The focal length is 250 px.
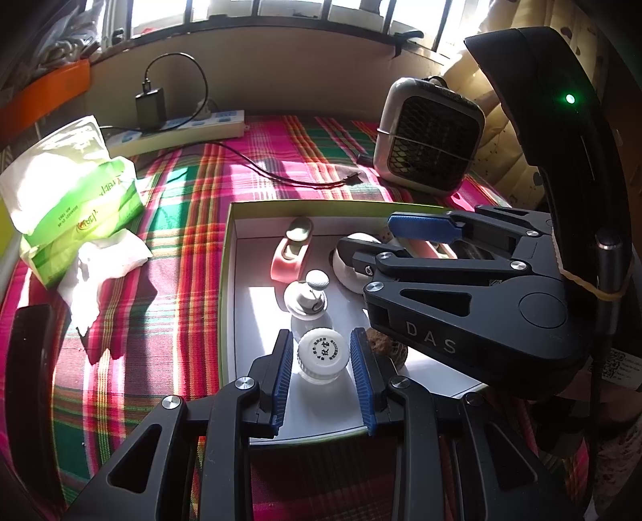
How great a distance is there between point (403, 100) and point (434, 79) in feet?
0.310

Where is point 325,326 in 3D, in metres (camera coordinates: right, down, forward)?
(0.003, 0.033, 0.150)

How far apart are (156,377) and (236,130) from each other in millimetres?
335

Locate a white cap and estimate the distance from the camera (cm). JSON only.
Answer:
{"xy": [321, 353], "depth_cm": 11.8}

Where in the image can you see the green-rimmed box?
[231,281]

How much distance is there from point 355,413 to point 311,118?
47.9 centimetres

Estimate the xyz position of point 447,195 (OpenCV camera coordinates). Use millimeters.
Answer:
(158, -96, 270)

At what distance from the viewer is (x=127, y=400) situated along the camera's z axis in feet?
0.322

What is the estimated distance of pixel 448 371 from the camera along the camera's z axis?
0.459 ft

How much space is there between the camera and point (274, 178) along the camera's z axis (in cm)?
24.6

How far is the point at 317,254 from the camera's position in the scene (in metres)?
0.186

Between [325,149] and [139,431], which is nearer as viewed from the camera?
[139,431]

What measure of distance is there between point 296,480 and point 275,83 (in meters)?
0.588

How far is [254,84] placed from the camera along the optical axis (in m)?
0.387

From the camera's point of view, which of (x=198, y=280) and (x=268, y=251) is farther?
(x=268, y=251)

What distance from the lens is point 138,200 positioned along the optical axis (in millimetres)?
182

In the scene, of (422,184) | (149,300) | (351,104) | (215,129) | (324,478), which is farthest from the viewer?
(351,104)

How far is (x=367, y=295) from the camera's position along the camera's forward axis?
92mm

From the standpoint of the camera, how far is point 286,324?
147 millimetres
